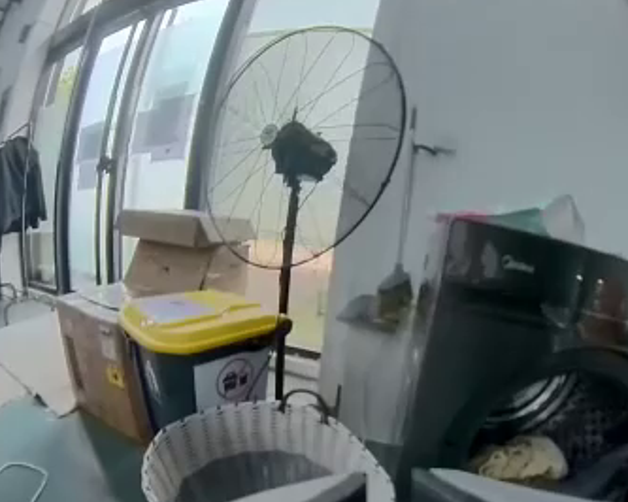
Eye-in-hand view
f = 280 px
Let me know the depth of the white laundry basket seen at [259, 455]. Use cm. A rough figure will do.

Roughly 58 centimeters.

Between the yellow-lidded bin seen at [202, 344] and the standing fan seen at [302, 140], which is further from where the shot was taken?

The standing fan.

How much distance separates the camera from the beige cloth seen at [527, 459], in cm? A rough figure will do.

Roughly 40 centimeters.

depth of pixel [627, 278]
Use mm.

Roughly 271 millimeters.

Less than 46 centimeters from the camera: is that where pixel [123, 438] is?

No.

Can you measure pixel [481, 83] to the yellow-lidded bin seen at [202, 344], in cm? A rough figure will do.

Roughly 132 centimeters.

